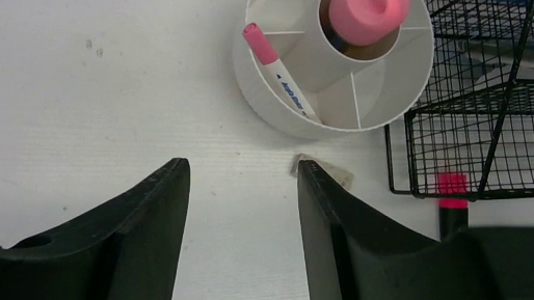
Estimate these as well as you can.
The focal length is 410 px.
If a hand at the photo's centre retreats from the round white organizer at pixel 385,92, does it go left or right?
Answer: left
For a person standing where the camera is and facing the same way, which hand, left or right, is farther from the round white organizer at pixel 385,92?
Answer: left
